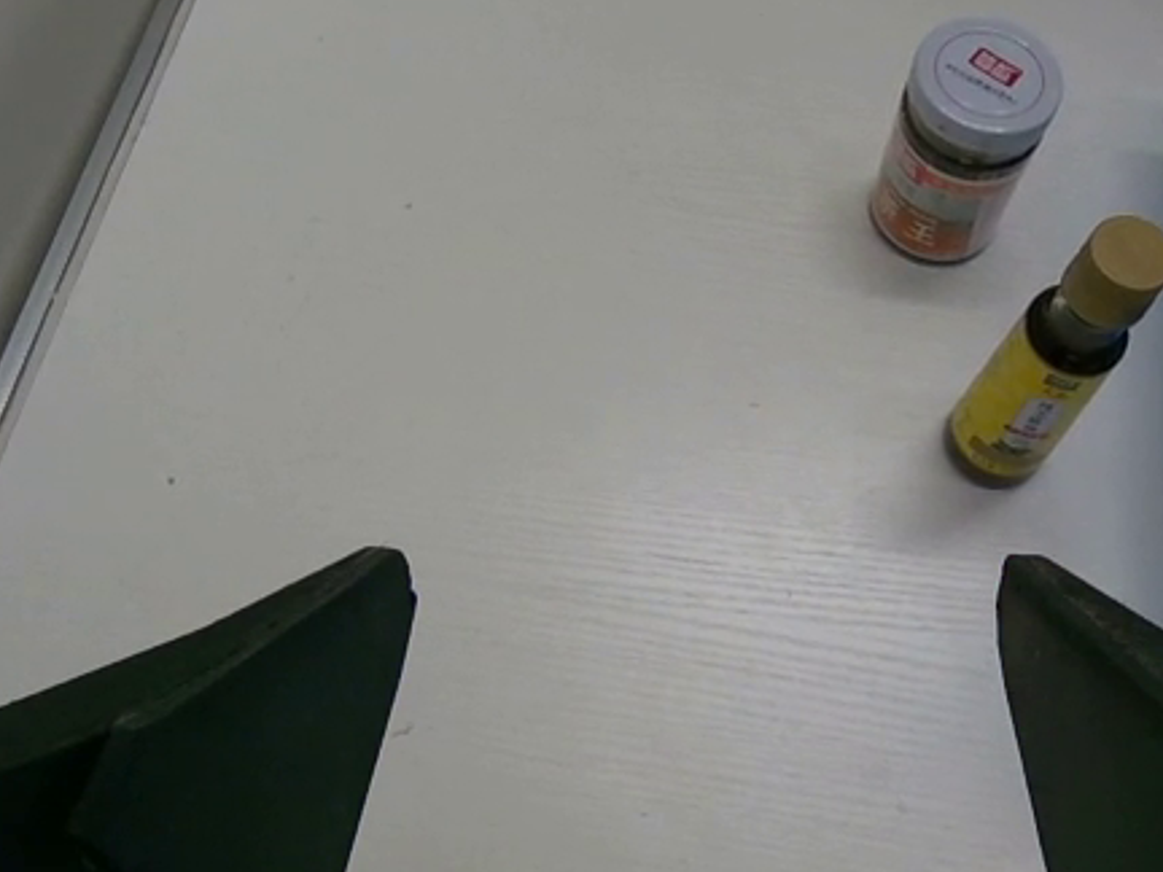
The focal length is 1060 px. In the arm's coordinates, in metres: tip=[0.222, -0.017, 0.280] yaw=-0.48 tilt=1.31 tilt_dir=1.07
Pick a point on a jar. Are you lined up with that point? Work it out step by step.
Jar: pixel (981, 98)
Spot straight below the gripper: (646, 798)
Offset right in the picture: about 0.118 m
Offset up in the picture: about 0.254 m
Picture right, in the arm's axes = (cos(yaw), sin(yaw)) = (cos(-0.48), sin(-0.48)) = (0.887, -0.462)
Picture up, in the arm's axes = (-sin(yaw), cos(yaw)) = (0.462, 0.887)
Move = offset right * picture right + offset up * picture up = 0.118 * (0.887, -0.462) + 0.254 * (0.462, 0.887) = (0.222, 0.171) m
New position = tip + move = (0.222, -0.017) + (0.222, 0.171) = (0.444, 0.154) m
Distance to move = sqrt(0.222^2 + 0.171^2) = 0.280 m
Lined up (within 0.02 m)? 0.280 >= 0.02, so no
